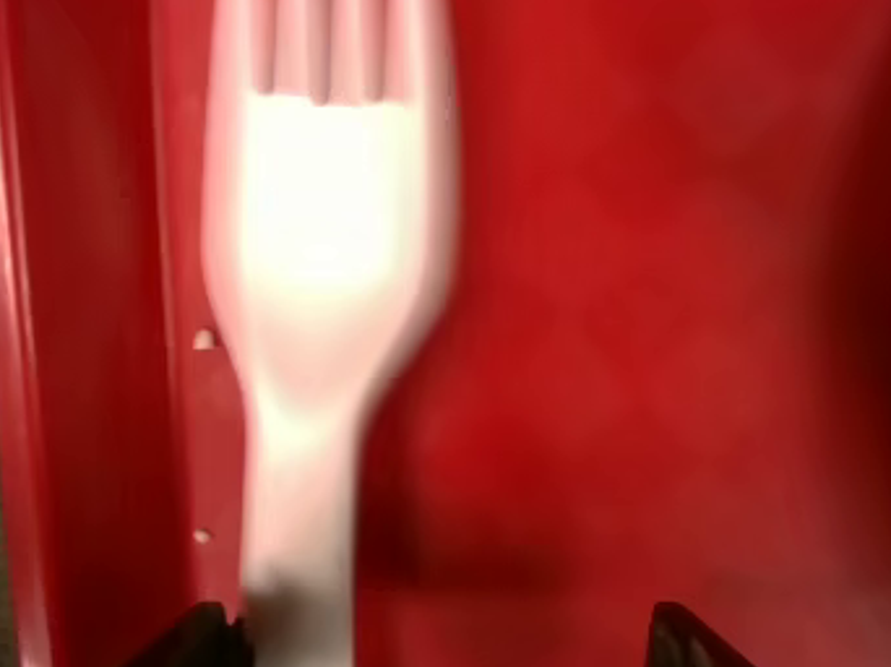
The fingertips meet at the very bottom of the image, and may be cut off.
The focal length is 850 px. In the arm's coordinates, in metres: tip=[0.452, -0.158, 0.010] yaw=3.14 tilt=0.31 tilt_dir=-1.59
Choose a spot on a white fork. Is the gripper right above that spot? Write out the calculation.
White fork: pixel (316, 269)
Spot straight below the gripper: (441, 593)
Gap right in the image ≈ -0.014 m
Gap up in the image ≈ 0.043 m
Image right, in the arm's axes = (cos(yaw), sin(yaw)) = (cos(3.14), sin(3.14)) = (-1.000, 0.002)
Image up, in the arm's axes = (-sin(yaw), cos(yaw)) = (-0.002, -1.000)
Move = gap right × image right + gap up × image up = -0.014 × (-1.000, 0.002) + 0.043 × (-0.002, -1.000) = (0.014, -0.043) m
New position = tip + move = (0.452, -0.158) + (0.014, -0.043) = (0.466, -0.201) m
Distance to move = √(0.014² + (-0.043)²) = 0.045 m
Lined up (within 0.02 m)? 0.045 ≥ 0.02, so no
